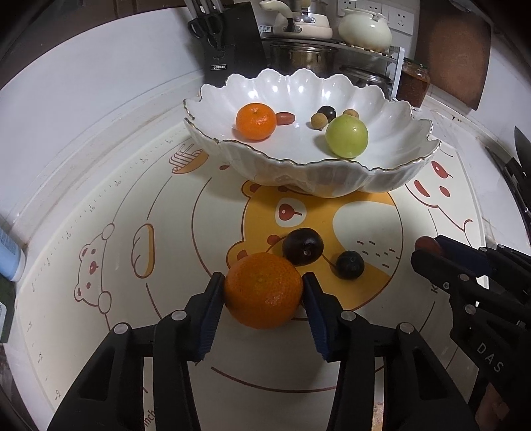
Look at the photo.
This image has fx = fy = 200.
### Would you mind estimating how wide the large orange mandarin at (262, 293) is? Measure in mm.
about 42 mm

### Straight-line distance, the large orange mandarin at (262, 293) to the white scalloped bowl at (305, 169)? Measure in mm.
about 72 mm

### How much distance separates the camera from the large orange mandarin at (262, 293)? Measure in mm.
about 97 mm

